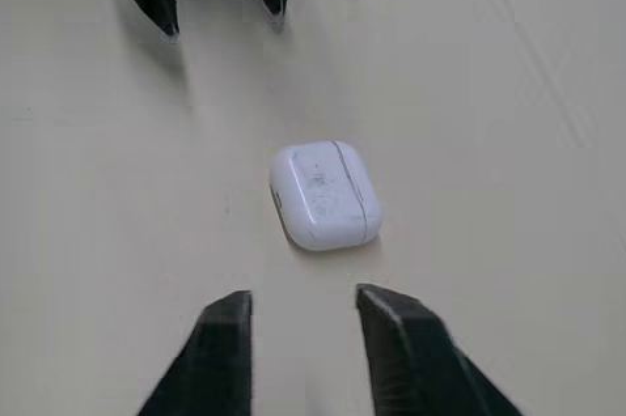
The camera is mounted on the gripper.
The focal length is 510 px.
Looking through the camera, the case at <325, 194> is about 8 inches away.
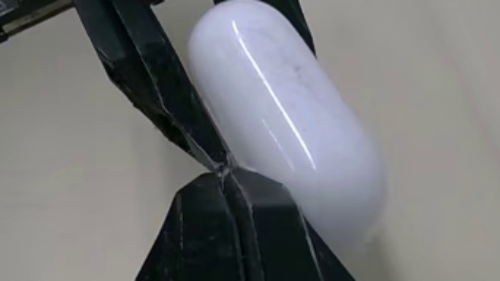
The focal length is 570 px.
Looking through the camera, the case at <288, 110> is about 4 inches away.
